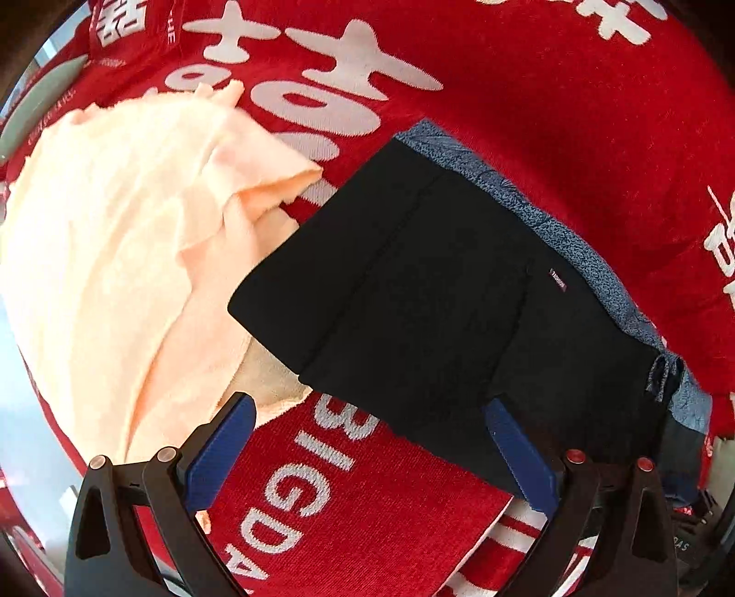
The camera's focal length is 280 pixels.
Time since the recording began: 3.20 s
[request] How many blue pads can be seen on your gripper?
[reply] There are two blue pads, one on each finger.
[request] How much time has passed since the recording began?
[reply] 3.20 s
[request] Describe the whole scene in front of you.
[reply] A red fabric printed with large white characters and letters covers most of the view. On it, a crumpled peach cloth lies to the left and a folded black garment with a blue-grey edge lies in the middle and to the right. Your two black gripper fingers with blue pads reach in from the bottom.
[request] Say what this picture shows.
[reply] A folded black garment and a crumpled peach cloth lie on a red fabric with white lettering, with your gripper's two fingers in front.
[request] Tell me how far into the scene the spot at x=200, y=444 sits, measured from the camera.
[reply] approximately 0.067 metres
